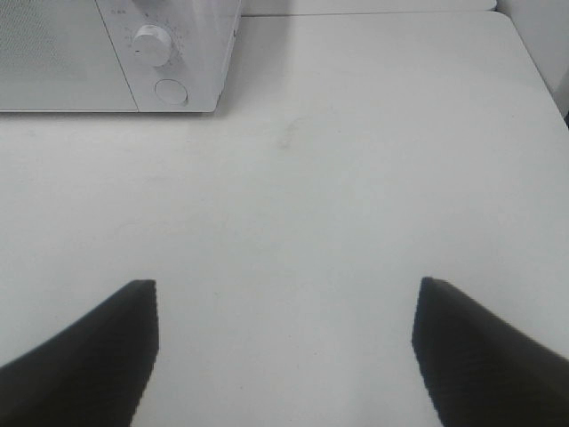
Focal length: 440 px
If I'm looking through this camera, how far away is point (76, 271)? Give it in centimeters.

41.4

In terms of distance to the camera, which is greater: point (220, 395) or point (17, 186)?

point (17, 186)

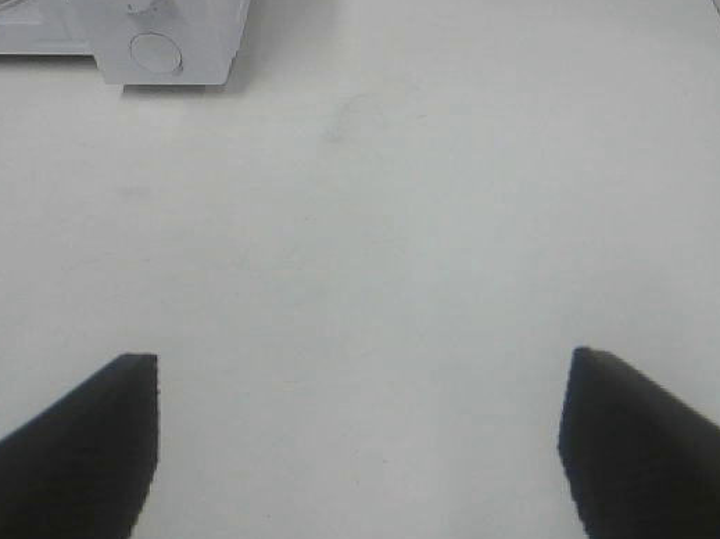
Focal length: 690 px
If I'm looking through this camera, how far away is point (3, 457)? Give it in centimeters.

8.5

In terms of distance to the camera, which is greater: point (333, 69) or point (487, 347)?

point (333, 69)

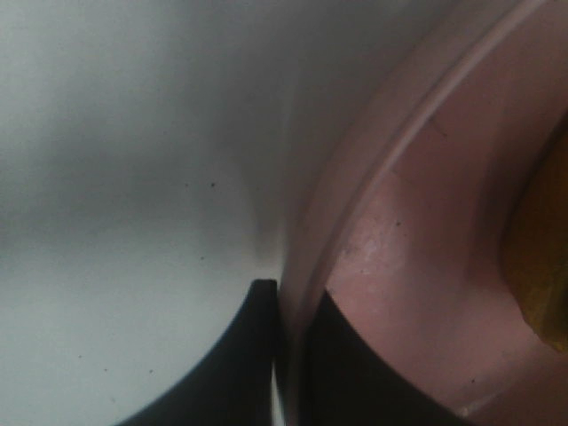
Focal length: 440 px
If I'm looking through this camera, how far away is point (333, 376)? Give it in centimeters.

7.3

In terms of distance to the camera, which is greater: point (9, 160) or point (361, 55)?

point (361, 55)

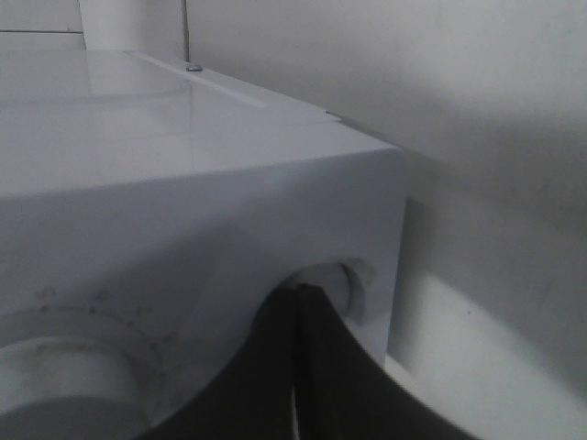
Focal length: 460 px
If I'm looking through this camera, how far away is point (519, 271)? Give it in centimeters.

11.5

In terms of distance to the camera, which is greater: point (370, 335) or point (366, 157)?

point (370, 335)

